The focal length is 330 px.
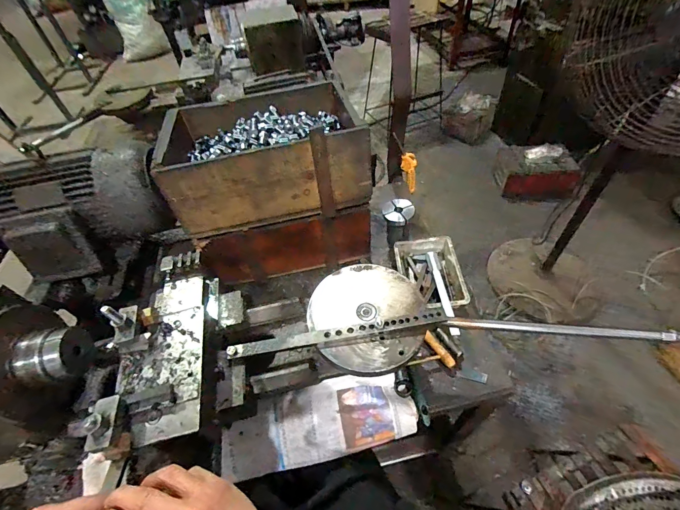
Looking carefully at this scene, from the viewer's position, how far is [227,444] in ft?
1.752

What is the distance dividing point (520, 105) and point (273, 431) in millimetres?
2312

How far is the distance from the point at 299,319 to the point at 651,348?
4.924ft

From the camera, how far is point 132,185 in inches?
27.88

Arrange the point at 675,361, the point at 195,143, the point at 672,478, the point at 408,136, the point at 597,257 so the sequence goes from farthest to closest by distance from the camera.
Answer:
the point at 408,136
the point at 597,257
the point at 675,361
the point at 195,143
the point at 672,478

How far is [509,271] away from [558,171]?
74.7 centimetres

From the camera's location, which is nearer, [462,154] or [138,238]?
[138,238]

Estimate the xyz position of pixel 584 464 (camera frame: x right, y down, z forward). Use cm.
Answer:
(40.9, 35.1, 56.0)

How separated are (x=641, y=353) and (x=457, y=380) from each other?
123.4 cm

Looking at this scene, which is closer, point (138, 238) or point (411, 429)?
point (411, 429)

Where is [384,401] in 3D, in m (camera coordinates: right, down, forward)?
(0.074, 0.244, 0.557)

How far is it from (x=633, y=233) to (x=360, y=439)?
1.843 m

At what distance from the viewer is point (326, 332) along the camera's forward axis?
1.668 ft

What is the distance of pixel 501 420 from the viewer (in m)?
1.165

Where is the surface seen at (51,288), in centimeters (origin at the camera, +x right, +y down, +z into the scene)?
(-57.9, 6.8, 67.0)

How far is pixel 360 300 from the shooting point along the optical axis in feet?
1.825

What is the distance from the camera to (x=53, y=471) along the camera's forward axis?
0.565m

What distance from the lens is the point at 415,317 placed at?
50.9 cm

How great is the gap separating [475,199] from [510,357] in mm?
1056

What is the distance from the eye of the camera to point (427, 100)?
8.210 feet

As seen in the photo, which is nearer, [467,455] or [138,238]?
[138,238]

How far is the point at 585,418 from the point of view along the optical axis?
4.000 ft

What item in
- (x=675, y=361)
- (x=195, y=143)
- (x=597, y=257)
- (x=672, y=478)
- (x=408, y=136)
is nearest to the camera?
(x=672, y=478)
